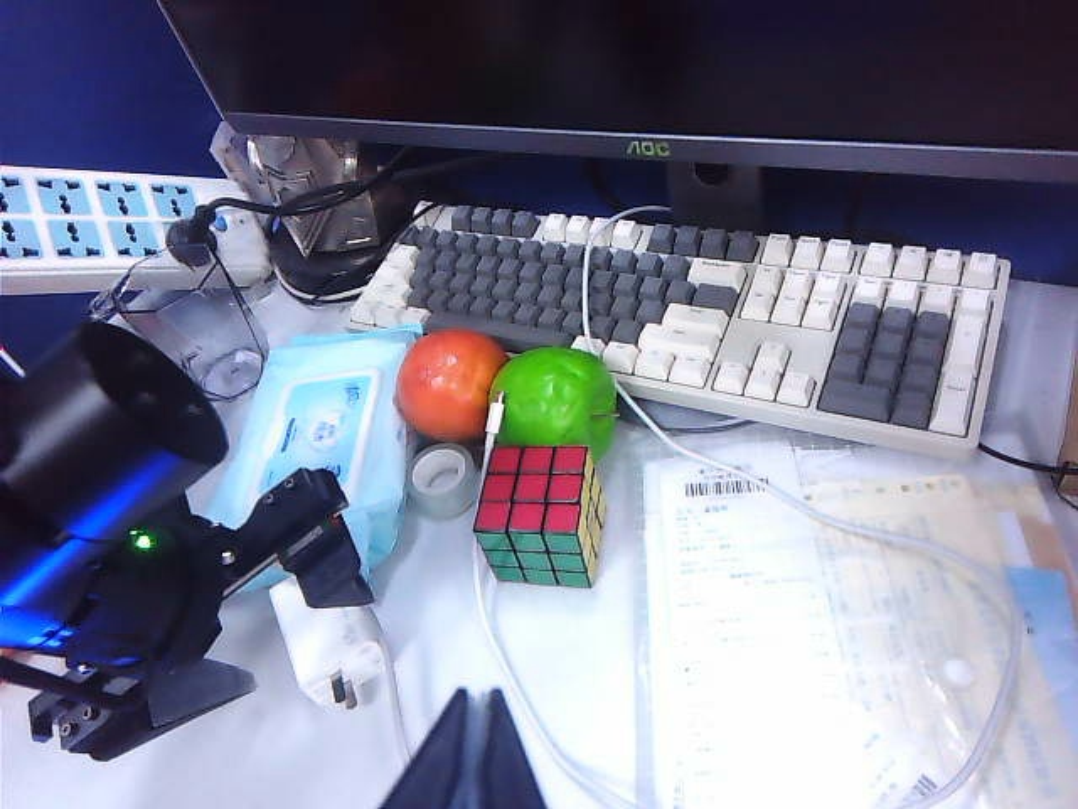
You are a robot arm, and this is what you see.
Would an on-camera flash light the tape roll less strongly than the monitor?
Yes
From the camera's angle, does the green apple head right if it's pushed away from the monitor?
No
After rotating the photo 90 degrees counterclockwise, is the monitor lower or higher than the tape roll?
Higher
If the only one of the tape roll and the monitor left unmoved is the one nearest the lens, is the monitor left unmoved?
Yes
